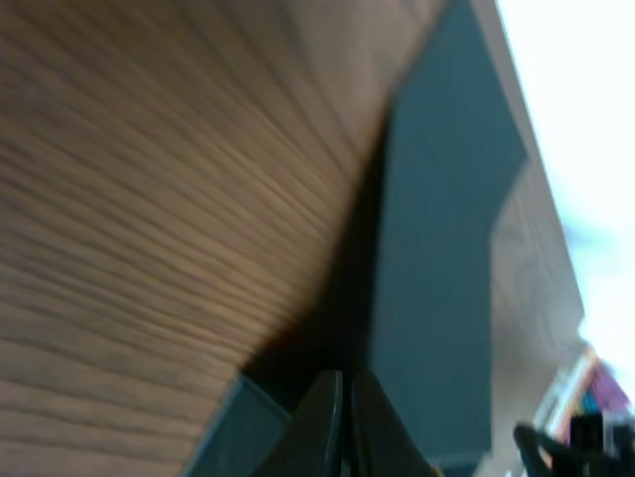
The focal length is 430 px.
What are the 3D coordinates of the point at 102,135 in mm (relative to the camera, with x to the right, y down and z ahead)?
(-70, -34, 144)

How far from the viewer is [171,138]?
160mm

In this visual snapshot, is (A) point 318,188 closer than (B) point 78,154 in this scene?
No

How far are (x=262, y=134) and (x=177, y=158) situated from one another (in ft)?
0.128

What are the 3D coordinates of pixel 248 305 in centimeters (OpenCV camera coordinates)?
(-3.4, 3.3, 21.3)

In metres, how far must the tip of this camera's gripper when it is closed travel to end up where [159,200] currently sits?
0.106

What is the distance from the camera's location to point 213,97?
166 millimetres

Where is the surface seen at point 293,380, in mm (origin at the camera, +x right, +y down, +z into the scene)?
(-14, 84, 255)

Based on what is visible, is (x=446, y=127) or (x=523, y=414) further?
(x=523, y=414)

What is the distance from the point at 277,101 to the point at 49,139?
0.285 ft

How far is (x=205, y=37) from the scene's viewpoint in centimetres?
15.6

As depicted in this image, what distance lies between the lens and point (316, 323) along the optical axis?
0.256 metres

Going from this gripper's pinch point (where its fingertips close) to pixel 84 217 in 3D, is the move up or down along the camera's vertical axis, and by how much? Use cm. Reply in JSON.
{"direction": "up", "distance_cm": 4.1}

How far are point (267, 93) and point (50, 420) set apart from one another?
15.1 centimetres

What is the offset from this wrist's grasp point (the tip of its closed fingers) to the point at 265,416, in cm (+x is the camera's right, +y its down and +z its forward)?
(-3.3, 6.0, 13.3)

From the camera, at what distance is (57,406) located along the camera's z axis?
0.165 meters

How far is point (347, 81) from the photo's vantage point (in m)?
0.210

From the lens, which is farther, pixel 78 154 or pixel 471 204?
pixel 471 204

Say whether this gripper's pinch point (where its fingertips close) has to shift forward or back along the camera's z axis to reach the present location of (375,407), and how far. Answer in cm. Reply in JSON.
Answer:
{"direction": "back", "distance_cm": 2.2}

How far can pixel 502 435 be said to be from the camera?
0.713 m

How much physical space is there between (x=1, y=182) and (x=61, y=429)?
9.7cm

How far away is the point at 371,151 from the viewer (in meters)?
0.239

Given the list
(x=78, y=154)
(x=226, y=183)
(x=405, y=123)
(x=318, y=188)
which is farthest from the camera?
(x=405, y=123)

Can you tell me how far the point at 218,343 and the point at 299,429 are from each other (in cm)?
15.1

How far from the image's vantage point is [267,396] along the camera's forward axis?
9.04 inches

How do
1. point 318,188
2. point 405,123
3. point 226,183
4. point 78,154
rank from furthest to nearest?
point 405,123
point 318,188
point 226,183
point 78,154

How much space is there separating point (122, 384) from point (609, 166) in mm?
426
